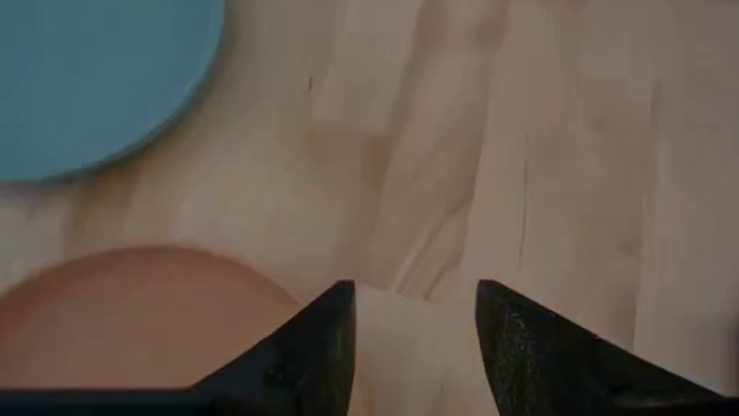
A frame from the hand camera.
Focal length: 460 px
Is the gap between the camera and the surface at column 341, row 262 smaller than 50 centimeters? yes
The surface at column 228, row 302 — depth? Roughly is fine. approx. 20 centimeters
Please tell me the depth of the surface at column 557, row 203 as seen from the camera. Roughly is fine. approx. 23 centimeters
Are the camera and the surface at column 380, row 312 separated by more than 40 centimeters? no
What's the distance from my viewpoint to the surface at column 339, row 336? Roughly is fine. approx. 8 centimeters
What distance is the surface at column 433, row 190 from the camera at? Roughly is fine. approx. 23 centimeters
